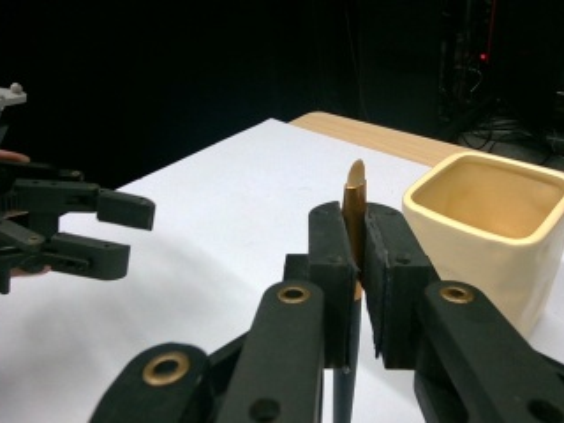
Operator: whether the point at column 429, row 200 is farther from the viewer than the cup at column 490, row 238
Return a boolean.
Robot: true
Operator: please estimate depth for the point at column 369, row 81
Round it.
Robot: 159 cm
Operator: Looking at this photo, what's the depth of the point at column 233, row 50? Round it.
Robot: 137 cm
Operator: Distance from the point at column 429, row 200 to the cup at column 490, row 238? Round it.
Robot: 7 cm
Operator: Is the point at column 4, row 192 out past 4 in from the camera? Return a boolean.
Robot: true
